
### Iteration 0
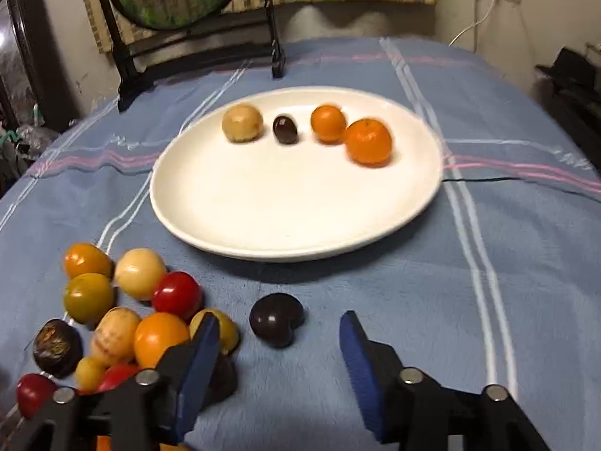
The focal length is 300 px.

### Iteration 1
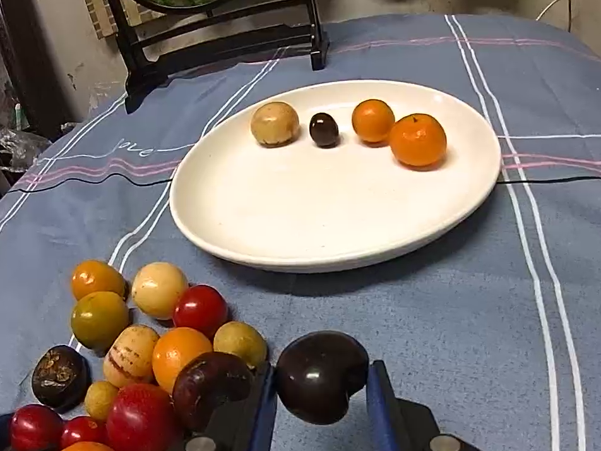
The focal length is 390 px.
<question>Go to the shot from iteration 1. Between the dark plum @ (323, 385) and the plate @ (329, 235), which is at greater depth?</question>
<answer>the plate</answer>
